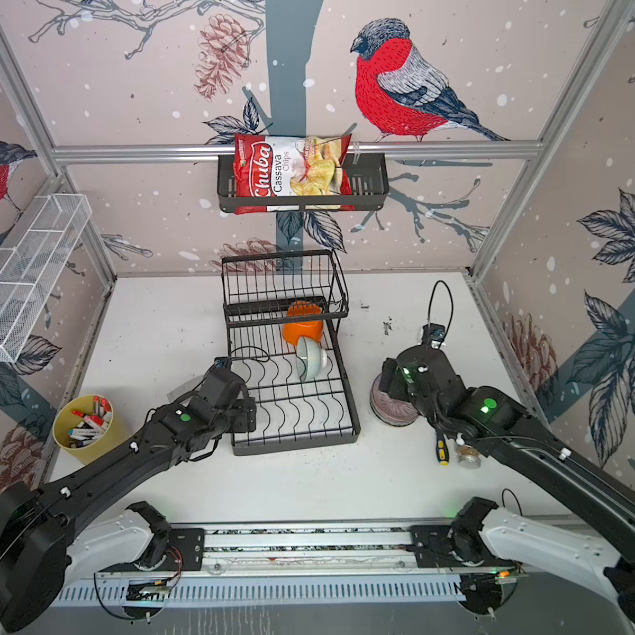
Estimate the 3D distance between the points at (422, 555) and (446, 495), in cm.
13.5
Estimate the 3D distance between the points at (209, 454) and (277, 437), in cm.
22.6
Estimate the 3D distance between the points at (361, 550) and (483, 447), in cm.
39.9
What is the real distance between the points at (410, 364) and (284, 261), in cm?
74.1
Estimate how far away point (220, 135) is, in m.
0.946
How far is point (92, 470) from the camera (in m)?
0.481
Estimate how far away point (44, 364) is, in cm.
94.5
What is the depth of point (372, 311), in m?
1.137
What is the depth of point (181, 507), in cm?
81.4
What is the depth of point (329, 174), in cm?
88.7
